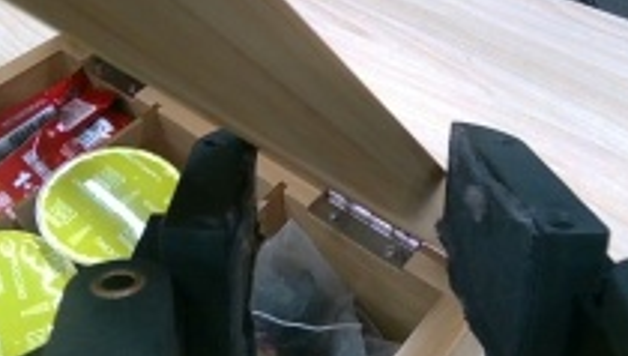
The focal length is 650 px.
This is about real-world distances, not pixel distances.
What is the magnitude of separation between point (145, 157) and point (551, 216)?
7.64 inches

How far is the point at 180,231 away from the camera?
0.073 metres

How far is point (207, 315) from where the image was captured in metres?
0.075

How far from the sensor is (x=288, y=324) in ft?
0.660

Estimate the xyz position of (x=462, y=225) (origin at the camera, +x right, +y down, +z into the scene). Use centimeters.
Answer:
(2.1, 0.7, 9.5)

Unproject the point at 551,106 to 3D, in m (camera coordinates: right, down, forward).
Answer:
(0.133, -0.041, 0.365)

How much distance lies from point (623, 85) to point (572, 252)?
1.130 feet

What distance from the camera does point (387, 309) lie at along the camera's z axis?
8.87 inches

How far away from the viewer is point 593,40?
1.328 ft

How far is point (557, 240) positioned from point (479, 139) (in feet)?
0.088

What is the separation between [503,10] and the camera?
430 millimetres

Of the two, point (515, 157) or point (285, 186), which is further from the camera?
point (285, 186)

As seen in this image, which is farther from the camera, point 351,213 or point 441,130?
point 441,130

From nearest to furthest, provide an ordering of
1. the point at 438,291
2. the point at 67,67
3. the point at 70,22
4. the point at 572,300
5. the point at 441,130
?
1. the point at 70,22
2. the point at 572,300
3. the point at 438,291
4. the point at 67,67
5. the point at 441,130

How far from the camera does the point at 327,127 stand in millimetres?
80

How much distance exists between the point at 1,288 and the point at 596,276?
0.192 metres

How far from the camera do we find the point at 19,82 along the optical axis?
0.285 metres
